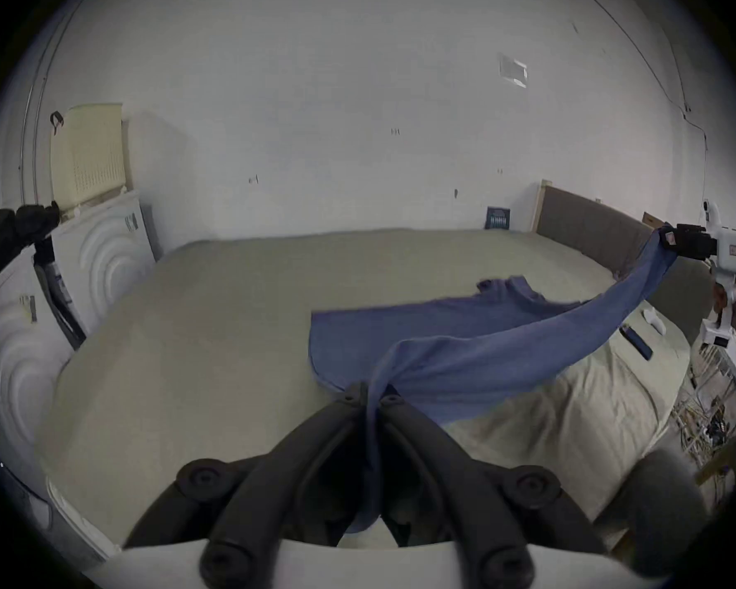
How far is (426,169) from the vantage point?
100.9 centimetres

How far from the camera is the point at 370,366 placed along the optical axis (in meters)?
0.384

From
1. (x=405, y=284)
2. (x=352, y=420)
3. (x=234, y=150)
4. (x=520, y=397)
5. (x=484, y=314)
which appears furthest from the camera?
(x=234, y=150)

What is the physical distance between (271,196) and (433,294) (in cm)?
85.1

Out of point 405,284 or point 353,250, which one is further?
point 353,250

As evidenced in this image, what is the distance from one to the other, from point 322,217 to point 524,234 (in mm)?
1130

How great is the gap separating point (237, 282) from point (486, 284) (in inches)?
27.89

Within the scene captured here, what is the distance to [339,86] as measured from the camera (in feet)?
2.435

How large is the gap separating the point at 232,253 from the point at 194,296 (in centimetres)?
32.7

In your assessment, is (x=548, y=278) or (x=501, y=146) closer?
(x=548, y=278)

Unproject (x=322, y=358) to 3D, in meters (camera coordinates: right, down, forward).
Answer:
(-0.080, 0.112, 0.398)

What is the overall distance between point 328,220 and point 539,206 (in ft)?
4.130

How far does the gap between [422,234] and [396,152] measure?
40.9cm

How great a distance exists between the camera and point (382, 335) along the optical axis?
44.6cm

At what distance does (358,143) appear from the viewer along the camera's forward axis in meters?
0.902

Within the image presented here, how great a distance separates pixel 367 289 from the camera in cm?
60.4

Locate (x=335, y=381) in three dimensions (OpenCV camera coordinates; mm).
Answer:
(-52, 139, 358)

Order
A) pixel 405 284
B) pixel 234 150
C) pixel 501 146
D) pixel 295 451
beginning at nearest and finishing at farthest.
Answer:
pixel 295 451 < pixel 405 284 < pixel 234 150 < pixel 501 146

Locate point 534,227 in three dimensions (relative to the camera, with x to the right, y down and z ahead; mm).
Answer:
(1050, -417, 1200)

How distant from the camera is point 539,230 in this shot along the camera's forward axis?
1.145 m

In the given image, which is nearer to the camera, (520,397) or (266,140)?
(520,397)

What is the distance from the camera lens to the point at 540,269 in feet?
2.413

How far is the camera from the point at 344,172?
96.4 centimetres
